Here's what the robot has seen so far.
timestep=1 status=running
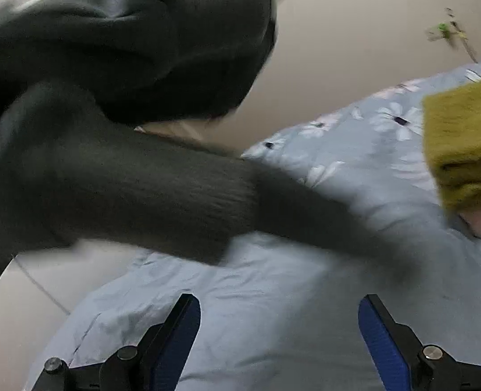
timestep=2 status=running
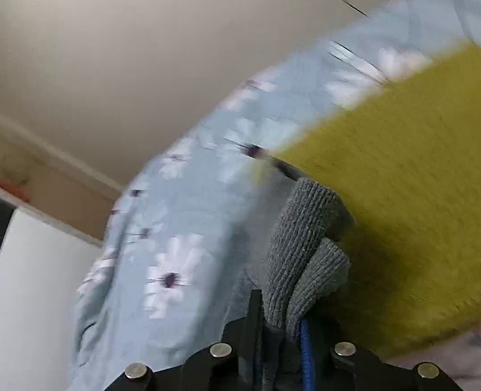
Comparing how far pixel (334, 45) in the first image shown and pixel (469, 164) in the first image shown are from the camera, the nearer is pixel (469, 164) in the first image shown.
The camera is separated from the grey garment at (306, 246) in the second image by 10.3 cm.
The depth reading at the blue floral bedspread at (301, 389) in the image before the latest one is 20.1 cm.
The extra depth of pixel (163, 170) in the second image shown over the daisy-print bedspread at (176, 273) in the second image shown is 40.0 cm.
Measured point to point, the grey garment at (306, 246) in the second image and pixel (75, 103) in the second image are 257.4 cm apart.
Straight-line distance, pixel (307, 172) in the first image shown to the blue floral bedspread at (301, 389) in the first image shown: 53.9 cm.
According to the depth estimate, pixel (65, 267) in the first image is 118.6 cm from the camera.
